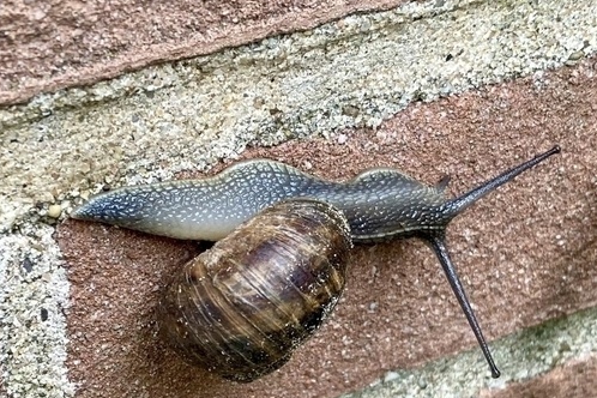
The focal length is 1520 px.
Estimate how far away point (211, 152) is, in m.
0.25
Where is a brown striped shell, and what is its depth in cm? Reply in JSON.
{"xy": [258, 289], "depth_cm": 24.8}
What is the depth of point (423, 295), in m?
0.28
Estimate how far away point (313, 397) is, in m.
0.28
